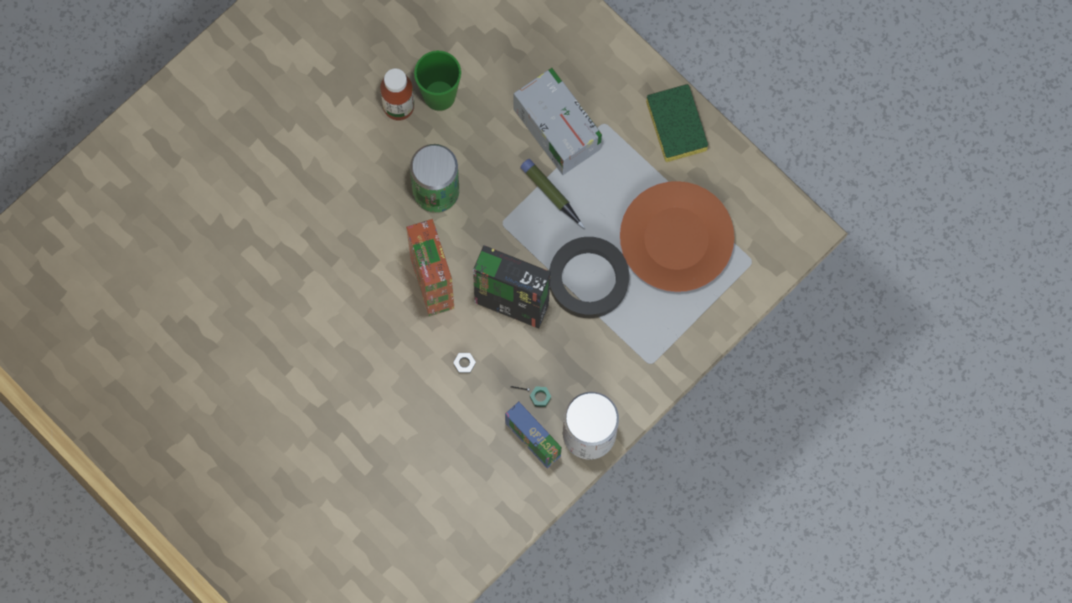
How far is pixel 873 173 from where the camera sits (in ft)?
14.815

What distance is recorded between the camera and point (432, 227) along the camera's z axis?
3.531 m

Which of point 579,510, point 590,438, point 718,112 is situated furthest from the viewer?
point 579,510

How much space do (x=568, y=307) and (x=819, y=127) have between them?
1.030m

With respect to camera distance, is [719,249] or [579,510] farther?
[579,510]

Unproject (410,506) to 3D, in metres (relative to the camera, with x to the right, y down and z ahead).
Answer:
(-0.172, 0.281, 3.615)

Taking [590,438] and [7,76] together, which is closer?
[590,438]

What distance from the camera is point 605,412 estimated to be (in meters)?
3.537

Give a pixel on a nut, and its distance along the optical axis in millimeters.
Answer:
(539, 403), 3638 millimeters

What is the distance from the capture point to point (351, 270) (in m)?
3.695

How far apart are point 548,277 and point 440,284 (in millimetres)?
146

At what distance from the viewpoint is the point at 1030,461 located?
439.8cm

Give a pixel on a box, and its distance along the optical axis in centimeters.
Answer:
[511, 286], 350.9 centimeters

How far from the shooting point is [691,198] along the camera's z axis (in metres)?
3.711

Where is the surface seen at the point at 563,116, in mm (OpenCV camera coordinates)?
(38, -257, 3671)

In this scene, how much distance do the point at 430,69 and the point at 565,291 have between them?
370mm

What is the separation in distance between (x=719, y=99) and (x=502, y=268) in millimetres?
1145

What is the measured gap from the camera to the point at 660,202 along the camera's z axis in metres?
3.710

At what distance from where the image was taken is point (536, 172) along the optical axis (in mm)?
3709
